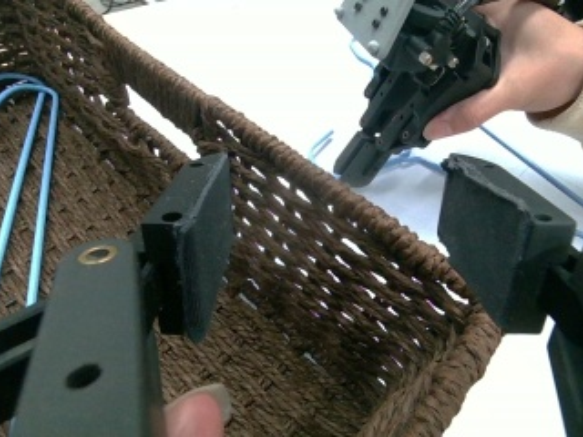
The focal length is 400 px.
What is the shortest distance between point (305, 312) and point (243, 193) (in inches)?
2.66

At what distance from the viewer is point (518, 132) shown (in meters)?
0.393

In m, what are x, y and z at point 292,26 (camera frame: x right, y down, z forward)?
(0.002, -0.236, 0.485)

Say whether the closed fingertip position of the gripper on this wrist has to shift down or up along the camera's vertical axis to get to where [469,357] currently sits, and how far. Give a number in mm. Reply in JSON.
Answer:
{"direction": "down", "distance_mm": 43}

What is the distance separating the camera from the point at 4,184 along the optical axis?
27.5 centimetres

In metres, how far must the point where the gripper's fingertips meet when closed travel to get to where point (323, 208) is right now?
0.048

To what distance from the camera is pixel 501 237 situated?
8.3 centimetres

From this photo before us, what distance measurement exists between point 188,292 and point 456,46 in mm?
212

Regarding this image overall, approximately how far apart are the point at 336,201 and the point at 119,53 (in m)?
0.150

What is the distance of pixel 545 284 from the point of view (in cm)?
7.8

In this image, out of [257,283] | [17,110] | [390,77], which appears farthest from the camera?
[17,110]

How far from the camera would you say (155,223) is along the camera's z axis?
0.077 metres

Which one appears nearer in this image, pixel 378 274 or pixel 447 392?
pixel 447 392

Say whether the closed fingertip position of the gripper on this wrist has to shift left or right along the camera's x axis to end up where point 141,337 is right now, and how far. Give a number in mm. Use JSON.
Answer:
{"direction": "left", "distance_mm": 32}

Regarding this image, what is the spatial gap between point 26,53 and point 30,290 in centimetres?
21.2

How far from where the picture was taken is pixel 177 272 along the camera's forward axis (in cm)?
8.0

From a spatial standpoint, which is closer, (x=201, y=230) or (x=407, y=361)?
(x=201, y=230)

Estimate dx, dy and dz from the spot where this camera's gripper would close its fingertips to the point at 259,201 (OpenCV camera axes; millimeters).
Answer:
(-25, -3, 78)

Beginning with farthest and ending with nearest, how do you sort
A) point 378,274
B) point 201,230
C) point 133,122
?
point 133,122, point 378,274, point 201,230

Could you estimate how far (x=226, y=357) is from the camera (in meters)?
0.215

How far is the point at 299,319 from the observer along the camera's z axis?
21.1cm

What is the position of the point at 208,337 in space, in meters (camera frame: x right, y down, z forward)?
(-0.045, 0.066, 0.221)

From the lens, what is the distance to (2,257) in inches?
9.35

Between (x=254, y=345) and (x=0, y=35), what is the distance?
302 millimetres

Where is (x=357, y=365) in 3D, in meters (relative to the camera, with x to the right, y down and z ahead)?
(0.033, 0.072, 0.192)

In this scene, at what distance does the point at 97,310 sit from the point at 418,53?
21.2 cm

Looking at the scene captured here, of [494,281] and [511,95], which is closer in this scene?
[494,281]
